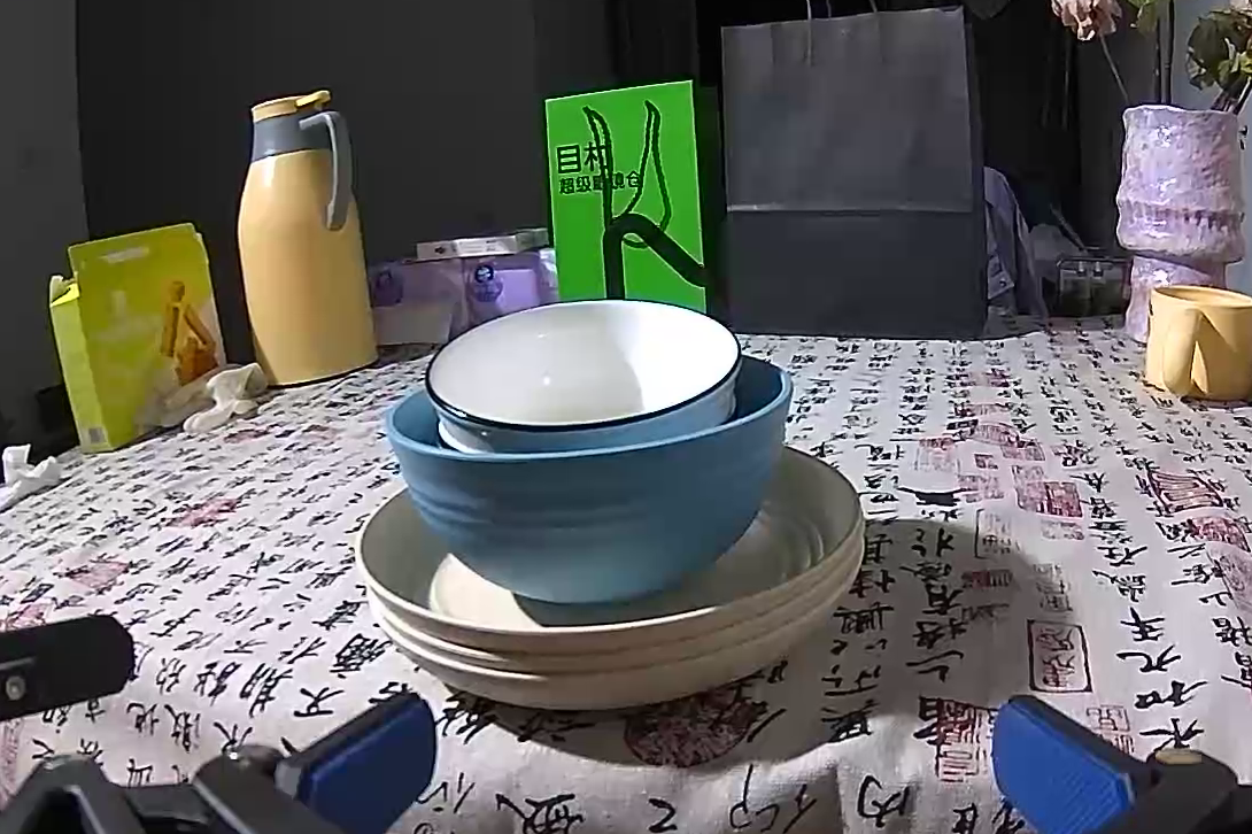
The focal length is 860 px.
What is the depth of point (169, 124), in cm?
261.6
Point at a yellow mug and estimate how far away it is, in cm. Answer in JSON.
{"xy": [1203, 331], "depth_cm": 57.5}
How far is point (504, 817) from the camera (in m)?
0.247
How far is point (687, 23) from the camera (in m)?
4.399
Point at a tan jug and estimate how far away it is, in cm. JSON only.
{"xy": [296, 228], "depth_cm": 79.1}
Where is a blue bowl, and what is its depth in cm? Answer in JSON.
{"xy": [602, 523], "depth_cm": 26.2}
